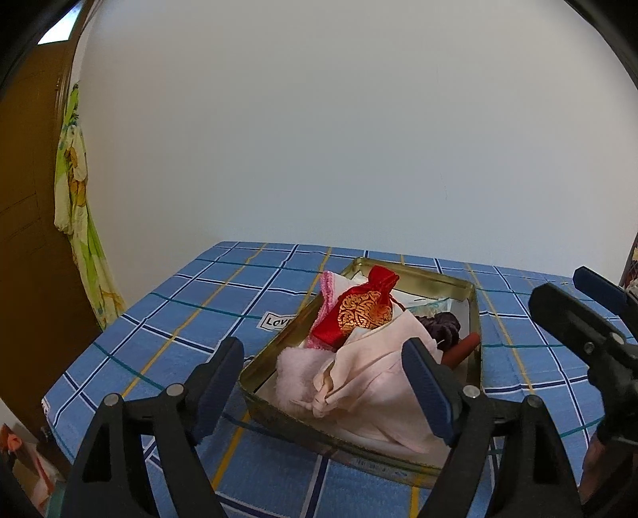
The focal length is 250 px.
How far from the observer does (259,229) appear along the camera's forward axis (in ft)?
2.235

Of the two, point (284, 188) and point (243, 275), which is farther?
point (284, 188)

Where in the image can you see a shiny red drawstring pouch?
(361,309)

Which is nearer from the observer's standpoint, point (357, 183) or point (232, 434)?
point (232, 434)

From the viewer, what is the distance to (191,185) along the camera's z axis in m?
0.662

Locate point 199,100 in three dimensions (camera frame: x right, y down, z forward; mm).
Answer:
(-360, -514, 523)

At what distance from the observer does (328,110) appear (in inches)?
19.33

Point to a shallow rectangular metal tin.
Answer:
(477, 315)

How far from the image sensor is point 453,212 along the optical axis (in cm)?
52.8

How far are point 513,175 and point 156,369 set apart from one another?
79.9 centimetres

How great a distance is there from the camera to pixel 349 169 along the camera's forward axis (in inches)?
21.65

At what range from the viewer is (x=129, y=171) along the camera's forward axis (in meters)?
0.693

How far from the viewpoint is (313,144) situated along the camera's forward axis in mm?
541

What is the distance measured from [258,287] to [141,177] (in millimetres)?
724

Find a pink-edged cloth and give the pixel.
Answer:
[328,289]

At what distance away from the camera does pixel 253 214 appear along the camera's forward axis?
0.664 meters

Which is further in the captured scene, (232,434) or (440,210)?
(440,210)

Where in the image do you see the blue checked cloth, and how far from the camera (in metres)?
(168, 319), 0.347 metres

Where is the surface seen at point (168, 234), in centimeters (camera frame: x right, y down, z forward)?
(-56.6, -14.9, 77.4)

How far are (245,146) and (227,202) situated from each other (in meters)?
0.174

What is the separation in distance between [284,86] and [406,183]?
0.392m
